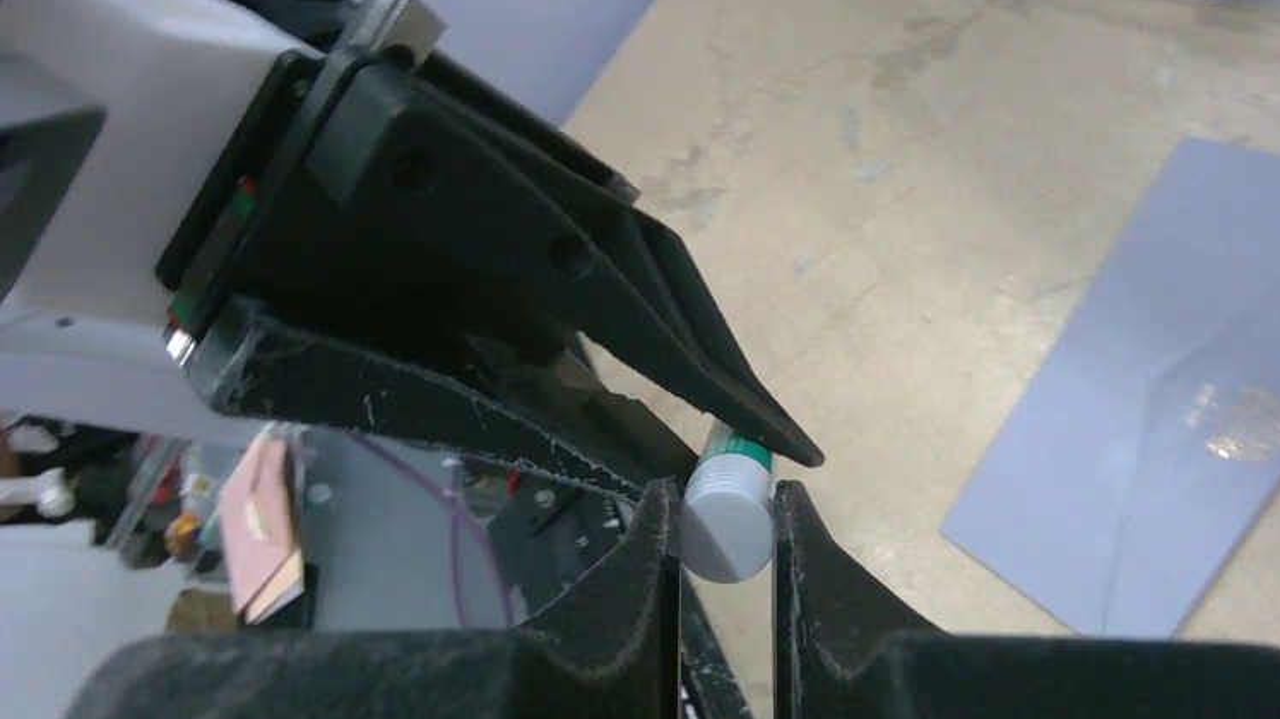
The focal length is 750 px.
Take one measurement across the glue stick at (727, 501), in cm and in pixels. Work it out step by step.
Actual size: about 1.6 cm
Opposite edges: (683, 501), (770, 501)
Size in pixels = 770 - 683 = 87 px
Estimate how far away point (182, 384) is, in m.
0.98
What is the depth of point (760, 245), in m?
0.50
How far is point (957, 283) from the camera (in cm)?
40.1
